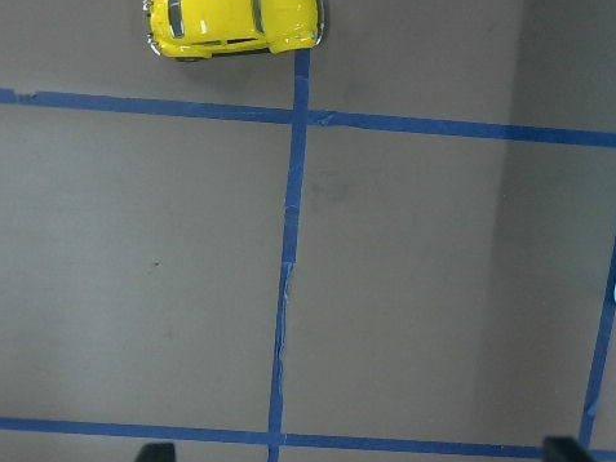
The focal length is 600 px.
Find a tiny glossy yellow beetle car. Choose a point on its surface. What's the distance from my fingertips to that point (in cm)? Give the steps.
Where the fingertips would meet: at (355, 456), depth ≈ 16.0 cm
Tiny glossy yellow beetle car: at (196, 20), depth ≈ 36.2 cm
Forward = object depth - fingertip depth = 36.2 - 16.0 = 20.2 cm
Right of the fingertips ≈ -8.2 cm
Down from the fingertips ≈ -18.9 cm
Total distance = sqrt(forward^2 + right^2 + down^2) = sqrt(20.2^2 + (-8.2)^2 + (-18.9)^2) = 28.9 cm
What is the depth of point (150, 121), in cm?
40.6
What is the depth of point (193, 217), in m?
0.42
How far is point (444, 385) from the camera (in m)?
0.45
